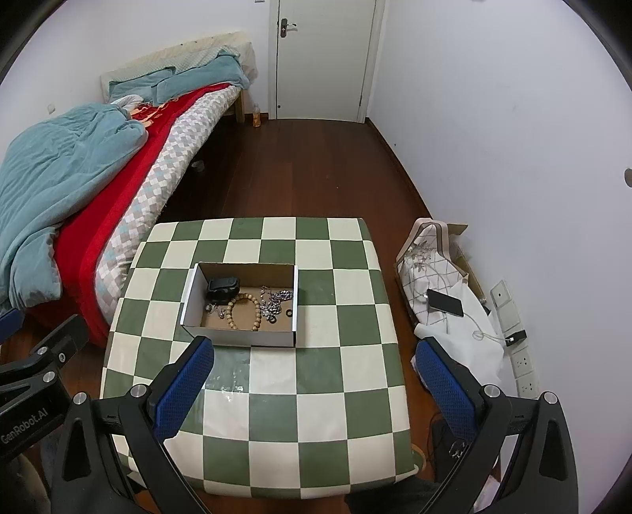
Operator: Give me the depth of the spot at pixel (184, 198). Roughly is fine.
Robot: 127 centimeters
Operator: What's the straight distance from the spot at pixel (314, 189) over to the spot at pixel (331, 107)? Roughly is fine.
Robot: 122 centimeters
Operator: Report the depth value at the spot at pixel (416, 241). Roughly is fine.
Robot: 81 centimeters
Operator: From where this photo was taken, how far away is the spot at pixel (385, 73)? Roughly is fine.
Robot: 145 centimeters
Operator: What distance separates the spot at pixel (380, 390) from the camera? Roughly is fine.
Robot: 36 centimeters
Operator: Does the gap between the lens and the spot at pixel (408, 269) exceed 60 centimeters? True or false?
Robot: True
